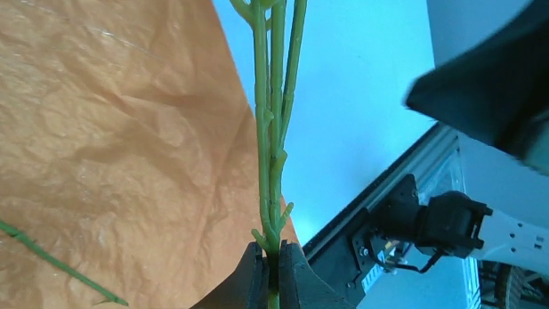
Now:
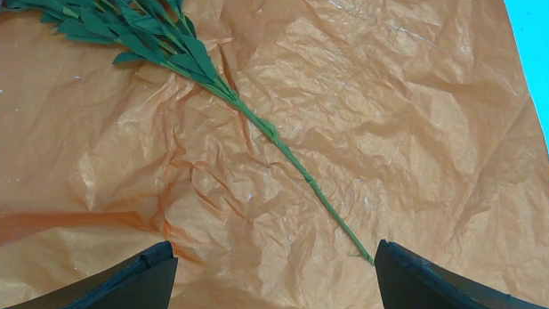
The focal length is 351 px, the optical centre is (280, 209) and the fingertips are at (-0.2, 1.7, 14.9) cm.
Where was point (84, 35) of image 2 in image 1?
out of view
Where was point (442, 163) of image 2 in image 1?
[179, 180]
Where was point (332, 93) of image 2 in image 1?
[22, 116]
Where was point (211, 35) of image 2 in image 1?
out of view
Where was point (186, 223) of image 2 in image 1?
out of view
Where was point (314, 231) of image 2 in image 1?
[39, 294]
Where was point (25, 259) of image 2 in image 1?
out of view
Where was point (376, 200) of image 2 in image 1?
[114, 236]
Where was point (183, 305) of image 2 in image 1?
out of view
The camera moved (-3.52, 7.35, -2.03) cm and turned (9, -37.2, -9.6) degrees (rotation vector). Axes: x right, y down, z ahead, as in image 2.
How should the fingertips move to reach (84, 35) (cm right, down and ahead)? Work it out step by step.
In image 1: out of view, so can't triangulate
Depth by eye ≈ 28.8 cm
Right of the camera ≈ -16.3 cm
Down from the camera ≈ -14.5 cm
From the fingertips = (right, down, depth) - fingertips = (-16.3, -14.5, 28.8) - (-0.2, 1.7, 14.9) = (-16.1, -16.2, 13.9) cm
If I closed now, would that point be between the fingertips? no
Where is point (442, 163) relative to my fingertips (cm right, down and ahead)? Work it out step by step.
In image 1: (179, 180)
Lens distortion: small
With the camera's turn undone = (179, 180) rotated by (-9, 37.2, 9.6) degrees = (417, 240)
Shift in y = 240 - 163 = 77 px
Pixels from centre = 240 - 209 = 31 px
Depth = (focal length × move down - pixels from centre × move ahead) / shift = (351 × 7.35 - 31 × (-2.03)) / 77 = (2579.85 - (-62.93)) / 77 = 2642.78 / 77 = 34.3 cm
Right of the camera ≈ 16.0 cm
Down from the camera ≈ -4.6 cm
From the fingertips = (right, down, depth) - fingertips = (16.0, -4.6, 34.3) - (-0.2, 1.7, 14.9) = (16.2, -6.3, 19.4) cm
If I closed now, would that point be between the fingertips? no
